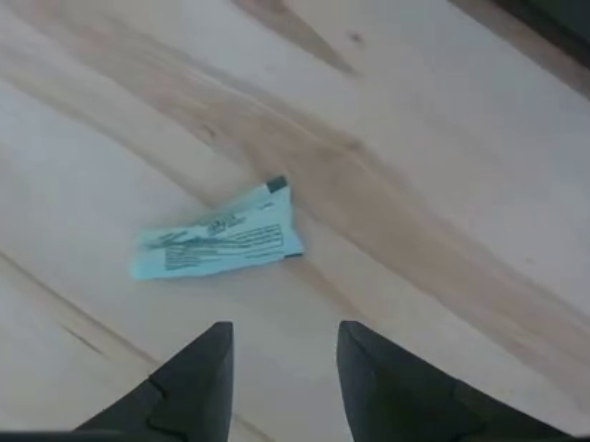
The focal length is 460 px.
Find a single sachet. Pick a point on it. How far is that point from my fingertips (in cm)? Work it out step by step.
Where the fingertips would meet: pixel (286, 338), depth ≈ 10.9 cm
Single sachet: pixel (217, 238), depth ≈ 16.1 cm
Ahead = object depth − fingertip depth = 16.1 − 10.9 = 5.2 cm
Right of the fingertips ≈ -1.9 cm
Down from the fingertips ≈ -2.6 cm
Distance = √(ahead² + right² + down²) = √(5.2² + (-1.9)² + (-2.6)²) = 6.1 cm
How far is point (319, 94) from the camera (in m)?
0.16
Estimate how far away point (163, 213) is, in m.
0.17
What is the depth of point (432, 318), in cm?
17.1
